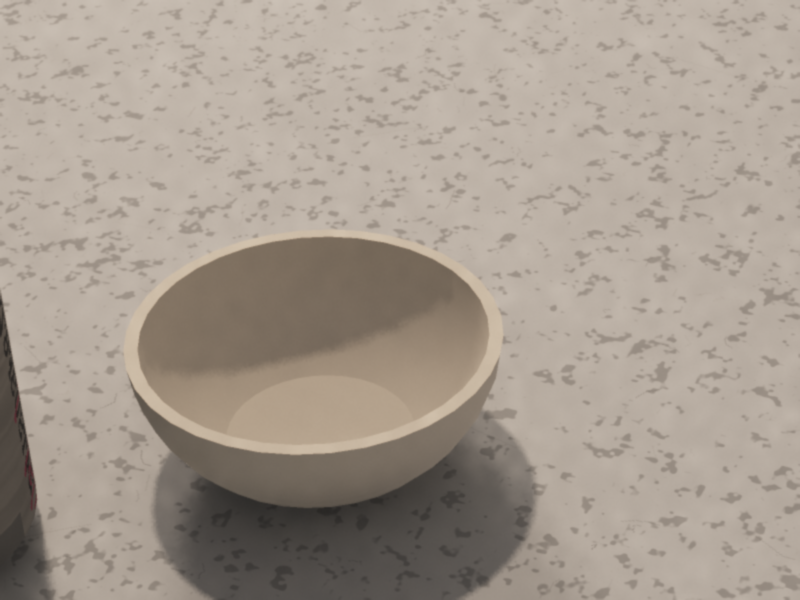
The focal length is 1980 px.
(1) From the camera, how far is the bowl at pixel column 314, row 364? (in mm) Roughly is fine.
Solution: 464 mm.
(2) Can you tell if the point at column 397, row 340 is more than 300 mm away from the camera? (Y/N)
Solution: Y
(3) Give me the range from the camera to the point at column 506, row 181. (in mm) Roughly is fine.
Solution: Maybe 538 mm.
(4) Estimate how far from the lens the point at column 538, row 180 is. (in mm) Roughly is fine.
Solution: Looks like 538 mm.
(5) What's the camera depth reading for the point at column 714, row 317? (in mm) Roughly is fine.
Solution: 483 mm from the camera.
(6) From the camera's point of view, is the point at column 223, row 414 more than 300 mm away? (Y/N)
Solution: Y
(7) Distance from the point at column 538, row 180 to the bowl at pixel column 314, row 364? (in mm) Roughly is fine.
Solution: The distance is about 105 mm.
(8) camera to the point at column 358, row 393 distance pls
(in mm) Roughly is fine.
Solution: 457 mm or so.
